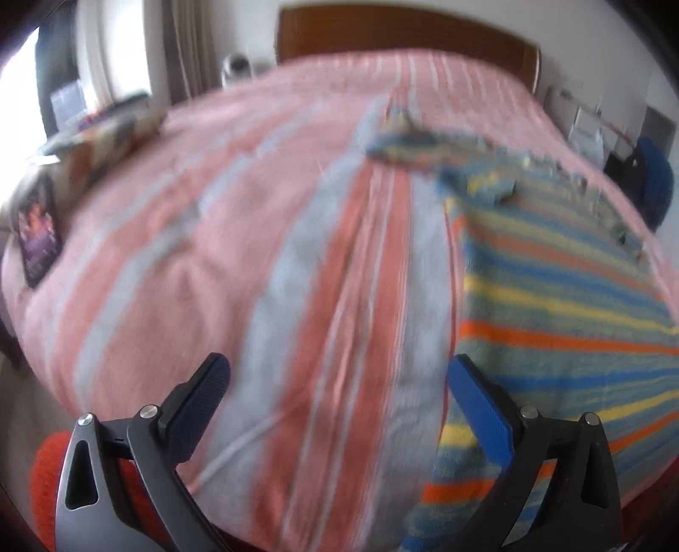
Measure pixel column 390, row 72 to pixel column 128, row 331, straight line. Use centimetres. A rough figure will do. 155 cm.
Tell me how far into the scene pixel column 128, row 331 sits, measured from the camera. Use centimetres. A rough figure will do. 12 cm.
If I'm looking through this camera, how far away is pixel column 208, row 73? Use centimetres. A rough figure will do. 146 cm.
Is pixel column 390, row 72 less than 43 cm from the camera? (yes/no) No.
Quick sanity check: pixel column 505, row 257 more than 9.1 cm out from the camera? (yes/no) Yes.
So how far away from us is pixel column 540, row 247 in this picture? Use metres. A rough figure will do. 0.16 m.
